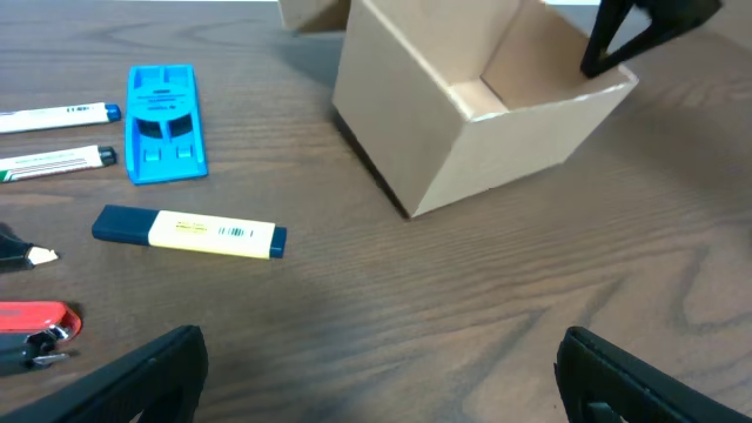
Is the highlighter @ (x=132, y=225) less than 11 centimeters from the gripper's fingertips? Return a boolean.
false
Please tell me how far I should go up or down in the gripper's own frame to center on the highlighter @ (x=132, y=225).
down by 3.9 centimeters
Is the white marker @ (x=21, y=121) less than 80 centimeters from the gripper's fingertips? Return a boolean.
true
